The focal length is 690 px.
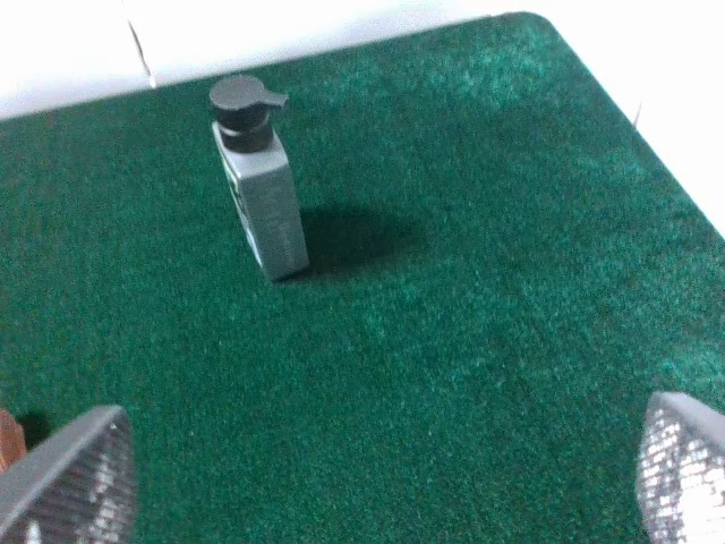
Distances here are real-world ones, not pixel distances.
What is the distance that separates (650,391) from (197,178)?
1.217 feet

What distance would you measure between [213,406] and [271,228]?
119mm

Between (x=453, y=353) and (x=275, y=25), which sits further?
(x=275, y=25)

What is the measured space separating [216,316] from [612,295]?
0.27 meters

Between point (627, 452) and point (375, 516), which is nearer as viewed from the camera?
point (627, 452)

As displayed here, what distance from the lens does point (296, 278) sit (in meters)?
0.49

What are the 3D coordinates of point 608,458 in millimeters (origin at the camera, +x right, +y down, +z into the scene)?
(139, 106, 396)

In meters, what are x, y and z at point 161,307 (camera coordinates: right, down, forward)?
(-0.141, 0.024, 0.481)

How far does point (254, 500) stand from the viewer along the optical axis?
39.1 centimetres

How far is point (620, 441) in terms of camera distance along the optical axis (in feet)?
1.32

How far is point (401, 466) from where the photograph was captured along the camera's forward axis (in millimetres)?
399

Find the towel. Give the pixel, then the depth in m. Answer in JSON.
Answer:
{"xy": [7, 436], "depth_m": 0.403}

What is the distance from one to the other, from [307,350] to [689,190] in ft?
1.11

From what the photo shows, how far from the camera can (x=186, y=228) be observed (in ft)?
1.74

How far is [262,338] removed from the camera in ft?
1.51

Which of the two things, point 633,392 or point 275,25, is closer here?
point 633,392

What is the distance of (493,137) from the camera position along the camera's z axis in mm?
578

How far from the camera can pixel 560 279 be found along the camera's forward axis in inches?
18.91

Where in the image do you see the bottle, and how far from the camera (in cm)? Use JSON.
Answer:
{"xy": [261, 188], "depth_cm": 42.6}
